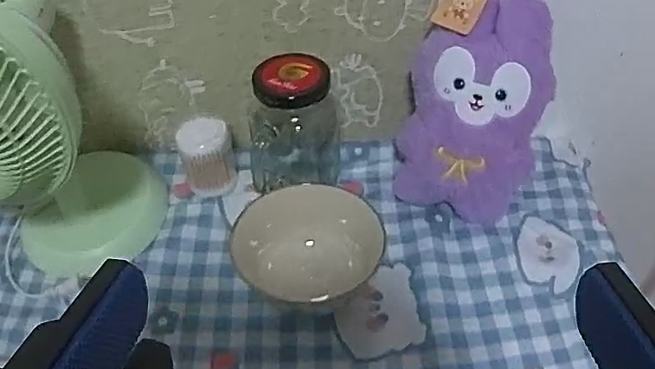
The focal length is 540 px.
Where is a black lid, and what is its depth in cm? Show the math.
Position in the image: (289, 78)
Opposite edges: (252, 80), (330, 80)
Span in the image = 330 − 252 = 78 px
Actual span ≈ 6.9 cm
Distance from the camera = focal length × actual span ÷ span in the image = 540 × 6.9 ÷ 78 = 47.8 cm
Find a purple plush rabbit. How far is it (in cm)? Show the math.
Position in the image: (482, 89)
Opposite edges: (413, 87), (538, 118)
Span in the image = √((538 − 413)² + (118 − 87)²) = 129 px
Actual span ≈ 12.1 cm
Distance from the camera = focal length × actual span ÷ span in the image = 540 × 12.1 ÷ 129 = 50.7 cm
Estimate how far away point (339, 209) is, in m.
0.458
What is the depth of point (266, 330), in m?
0.421
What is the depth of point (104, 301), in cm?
9.1
